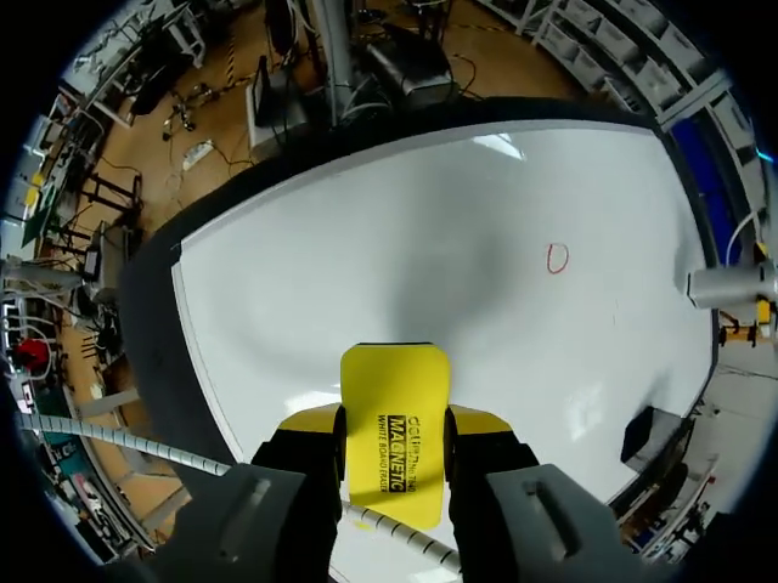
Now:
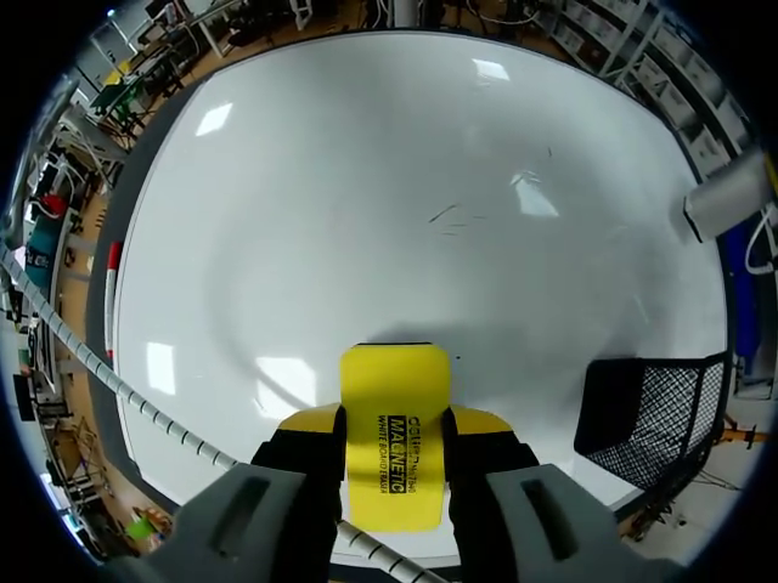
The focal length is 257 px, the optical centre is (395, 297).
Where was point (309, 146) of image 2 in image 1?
[468, 401]
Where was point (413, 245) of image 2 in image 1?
[555, 434]
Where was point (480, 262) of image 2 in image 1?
[583, 422]
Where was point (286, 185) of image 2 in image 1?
hidden
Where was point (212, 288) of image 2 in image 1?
hidden
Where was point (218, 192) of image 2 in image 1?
hidden
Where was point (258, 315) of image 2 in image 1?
hidden
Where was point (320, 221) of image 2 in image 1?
hidden
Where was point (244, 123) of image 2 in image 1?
hidden
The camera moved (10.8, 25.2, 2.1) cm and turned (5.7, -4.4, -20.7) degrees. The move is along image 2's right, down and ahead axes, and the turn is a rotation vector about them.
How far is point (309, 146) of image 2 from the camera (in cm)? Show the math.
In image 1: (468, 401)
Lens distortion: too large to triangulate
Depth by eye ≈ 17.1 cm
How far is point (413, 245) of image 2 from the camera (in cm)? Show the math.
In image 1: (555, 434)
Lens distortion: too large to triangulate
Depth by eye ≈ 15.5 cm
